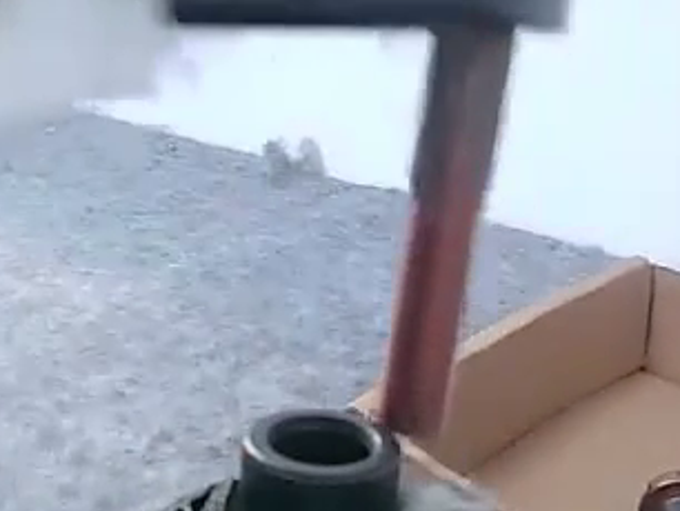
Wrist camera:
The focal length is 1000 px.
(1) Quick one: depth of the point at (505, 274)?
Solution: About 41.9 centimeters.
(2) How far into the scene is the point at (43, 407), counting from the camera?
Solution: About 30.3 centimeters.
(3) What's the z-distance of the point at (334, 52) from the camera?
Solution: Approximately 50.5 centimeters.
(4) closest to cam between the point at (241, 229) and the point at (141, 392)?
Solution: The point at (141, 392) is the nearer one.
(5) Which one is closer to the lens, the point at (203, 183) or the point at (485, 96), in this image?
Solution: Looks like the point at (485, 96).
